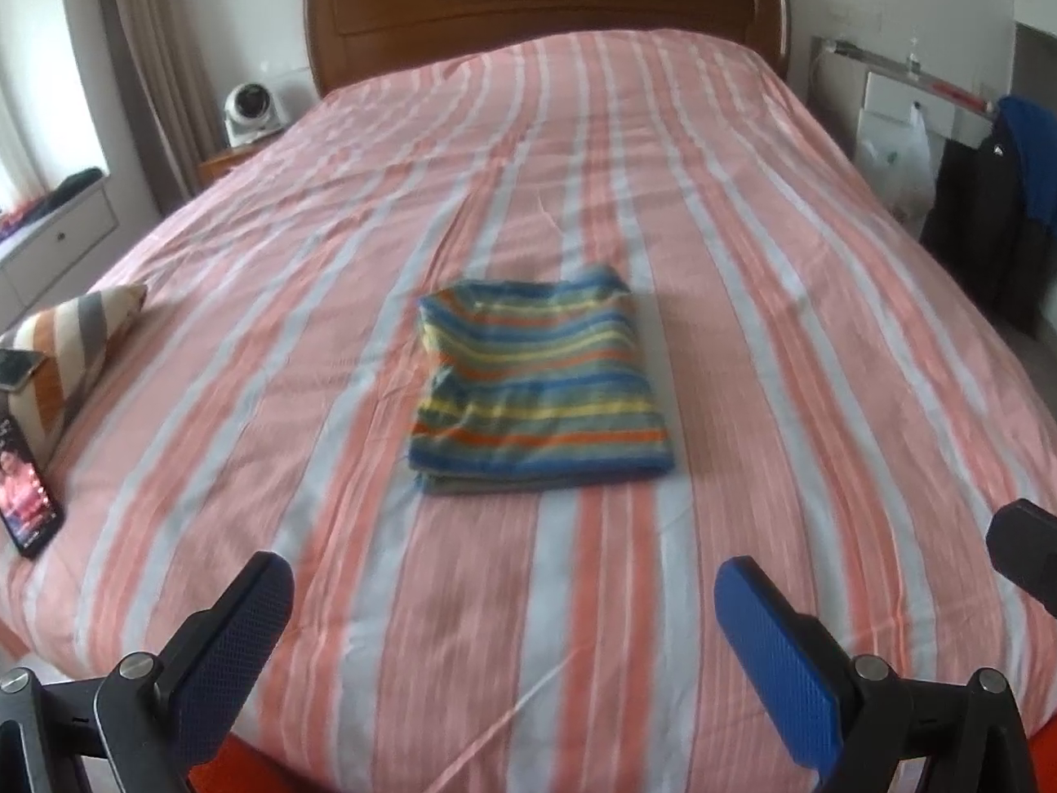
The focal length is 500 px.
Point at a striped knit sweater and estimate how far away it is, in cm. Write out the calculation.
Position in the image: (539, 392)
Opposite edges: (425, 394), (642, 369)
Apparent span = √((642 - 425)² + (394 - 369)²) = 218 px
True span ≈ 17.0 cm
Distance from the camera = focal length · true span / apparent span = 500 · 17.0 / 218 = 39.0 cm
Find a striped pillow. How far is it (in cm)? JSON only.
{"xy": [77, 332], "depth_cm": 48.0}
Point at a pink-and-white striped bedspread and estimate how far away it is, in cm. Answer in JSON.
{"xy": [521, 668], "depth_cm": 26.9}
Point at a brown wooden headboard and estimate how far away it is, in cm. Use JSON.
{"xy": [408, 12], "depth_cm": 140.5}
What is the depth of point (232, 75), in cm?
174.1
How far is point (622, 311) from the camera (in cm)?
44.2
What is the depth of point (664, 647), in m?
0.265
